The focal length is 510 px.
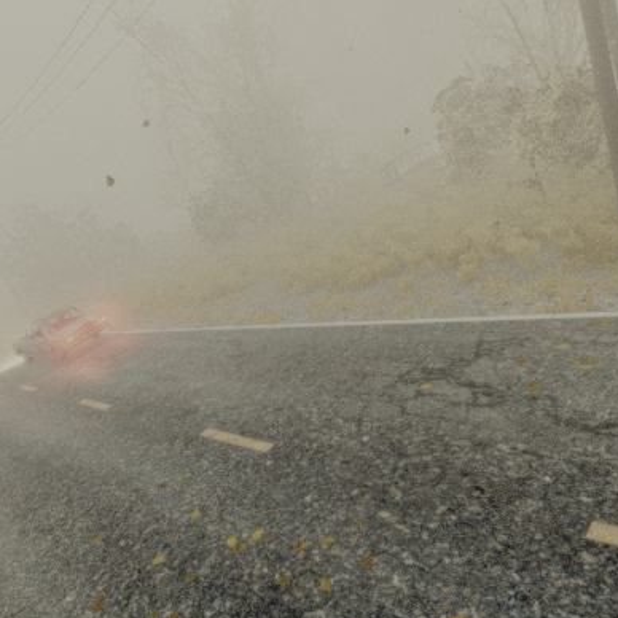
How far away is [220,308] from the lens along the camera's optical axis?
15241 millimetres

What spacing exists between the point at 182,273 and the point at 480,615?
63.5ft

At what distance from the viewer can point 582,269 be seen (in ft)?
28.7

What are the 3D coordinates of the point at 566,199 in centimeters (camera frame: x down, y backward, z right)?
(-237, -1207, 544)

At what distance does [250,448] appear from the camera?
21.8ft

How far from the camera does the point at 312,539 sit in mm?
4827

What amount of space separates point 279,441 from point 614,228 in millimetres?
6681

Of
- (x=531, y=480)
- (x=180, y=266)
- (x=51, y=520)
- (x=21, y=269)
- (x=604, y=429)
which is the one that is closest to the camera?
(x=531, y=480)

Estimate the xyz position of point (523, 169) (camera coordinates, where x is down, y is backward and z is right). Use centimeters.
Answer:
(-413, -1626, 617)

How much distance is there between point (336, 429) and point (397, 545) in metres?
2.05

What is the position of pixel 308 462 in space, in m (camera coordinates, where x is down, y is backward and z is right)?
(1.77, -5.94, -0.05)

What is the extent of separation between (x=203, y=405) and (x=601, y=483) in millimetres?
5702

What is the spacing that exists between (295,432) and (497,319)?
3454 millimetres

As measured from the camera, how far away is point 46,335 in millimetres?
15345

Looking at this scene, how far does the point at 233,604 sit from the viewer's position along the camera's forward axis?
4.43 m

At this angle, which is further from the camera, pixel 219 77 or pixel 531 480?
pixel 219 77

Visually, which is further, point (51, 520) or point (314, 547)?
point (51, 520)

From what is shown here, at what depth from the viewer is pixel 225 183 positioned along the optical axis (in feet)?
84.7

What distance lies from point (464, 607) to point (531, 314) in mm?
4865

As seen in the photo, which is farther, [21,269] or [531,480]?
[21,269]

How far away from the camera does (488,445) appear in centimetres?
527

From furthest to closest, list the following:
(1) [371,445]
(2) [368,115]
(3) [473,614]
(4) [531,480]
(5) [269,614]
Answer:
(2) [368,115]
(1) [371,445]
(4) [531,480]
(5) [269,614]
(3) [473,614]
